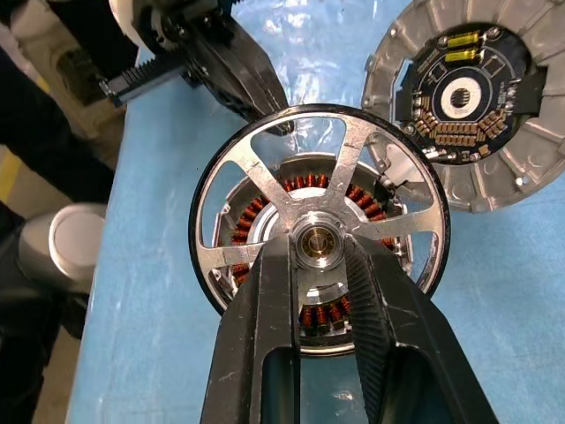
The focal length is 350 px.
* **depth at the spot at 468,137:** 140 mm
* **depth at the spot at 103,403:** 170 mm
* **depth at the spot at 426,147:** 152 mm
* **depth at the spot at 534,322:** 159 mm
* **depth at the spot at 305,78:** 260 mm
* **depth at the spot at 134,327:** 186 mm
